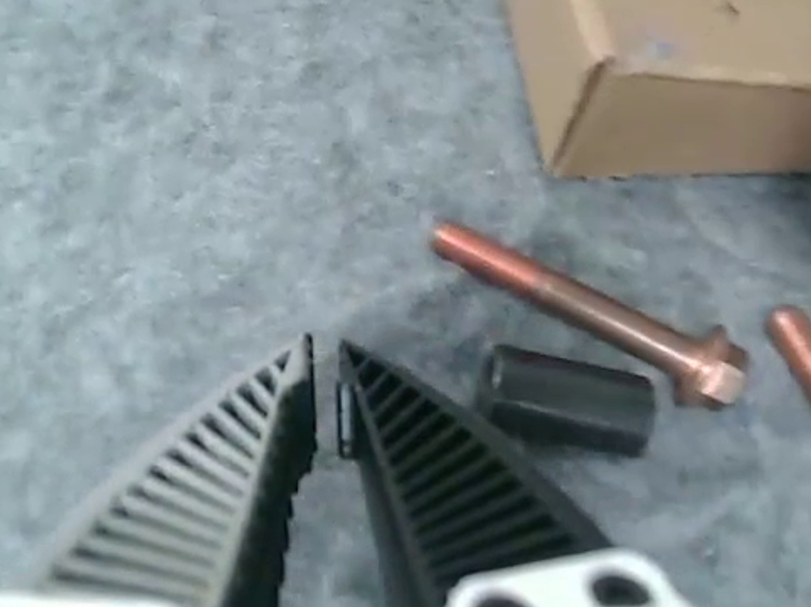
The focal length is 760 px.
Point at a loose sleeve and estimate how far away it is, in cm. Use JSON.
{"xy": [567, 399], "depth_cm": 14.6}
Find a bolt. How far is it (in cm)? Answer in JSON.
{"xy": [581, 313], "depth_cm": 16.2}
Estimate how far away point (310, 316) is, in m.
0.164
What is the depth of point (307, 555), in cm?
14.5
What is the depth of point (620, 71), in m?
0.155
